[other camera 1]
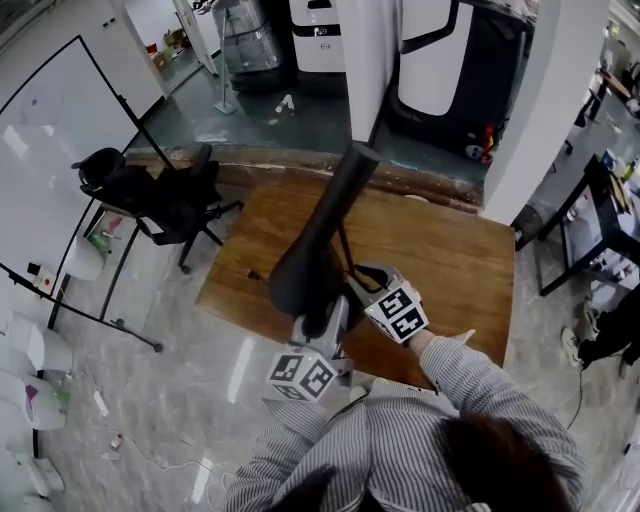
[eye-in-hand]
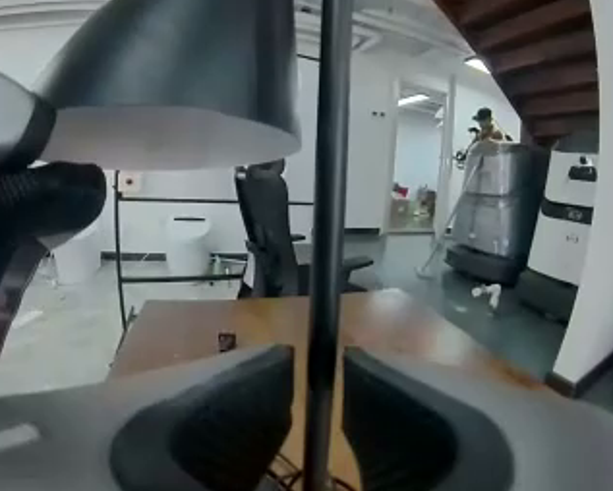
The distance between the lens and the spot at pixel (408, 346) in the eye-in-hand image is 0.5 metres.
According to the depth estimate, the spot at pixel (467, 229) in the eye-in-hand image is 2.2 metres from the camera.
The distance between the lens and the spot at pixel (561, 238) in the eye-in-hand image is 1.3 metres.
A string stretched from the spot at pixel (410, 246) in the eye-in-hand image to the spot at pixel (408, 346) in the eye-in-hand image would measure 2.8 metres.
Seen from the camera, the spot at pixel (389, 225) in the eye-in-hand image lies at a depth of 3.8 metres.
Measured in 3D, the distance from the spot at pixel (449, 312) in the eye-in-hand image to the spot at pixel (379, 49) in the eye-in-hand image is 3.1 metres.
